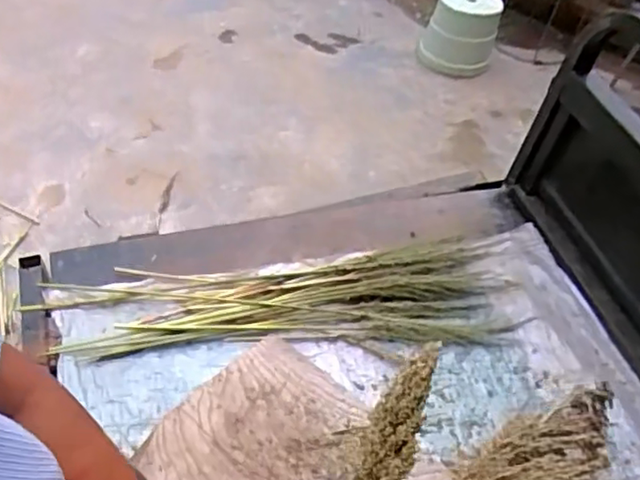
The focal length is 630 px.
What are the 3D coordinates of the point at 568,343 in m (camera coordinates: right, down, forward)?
(0.428, 0.187, 1.141)

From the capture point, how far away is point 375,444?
20.36 inches

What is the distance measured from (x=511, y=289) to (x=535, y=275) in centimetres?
8.2

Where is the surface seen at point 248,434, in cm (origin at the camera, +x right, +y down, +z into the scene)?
(-10.2, 27.7, 85.9)

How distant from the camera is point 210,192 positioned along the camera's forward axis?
196.8 centimetres

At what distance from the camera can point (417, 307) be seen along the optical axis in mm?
1090

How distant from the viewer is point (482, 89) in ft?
8.99

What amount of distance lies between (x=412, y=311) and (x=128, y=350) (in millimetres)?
480

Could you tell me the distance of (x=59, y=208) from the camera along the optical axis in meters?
1.91

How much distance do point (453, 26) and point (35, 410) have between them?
268.2cm

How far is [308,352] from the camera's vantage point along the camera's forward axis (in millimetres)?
1003

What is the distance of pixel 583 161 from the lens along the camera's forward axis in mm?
1180

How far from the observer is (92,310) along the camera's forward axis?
99.1 cm

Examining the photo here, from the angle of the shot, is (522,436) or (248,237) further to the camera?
(248,237)

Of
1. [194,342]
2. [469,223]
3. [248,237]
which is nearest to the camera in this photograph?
[194,342]

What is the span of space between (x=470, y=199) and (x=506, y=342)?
1.120 feet

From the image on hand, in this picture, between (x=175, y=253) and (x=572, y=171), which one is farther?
(x=572, y=171)

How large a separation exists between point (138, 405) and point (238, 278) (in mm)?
278

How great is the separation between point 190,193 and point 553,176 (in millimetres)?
1096

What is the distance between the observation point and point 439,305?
1.11m

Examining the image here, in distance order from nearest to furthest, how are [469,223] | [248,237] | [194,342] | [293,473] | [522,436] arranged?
[522,436] < [293,473] < [194,342] < [248,237] < [469,223]

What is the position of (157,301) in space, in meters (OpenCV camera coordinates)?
(-0.273, 0.104, 1.012)

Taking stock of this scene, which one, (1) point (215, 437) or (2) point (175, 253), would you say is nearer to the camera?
(1) point (215, 437)
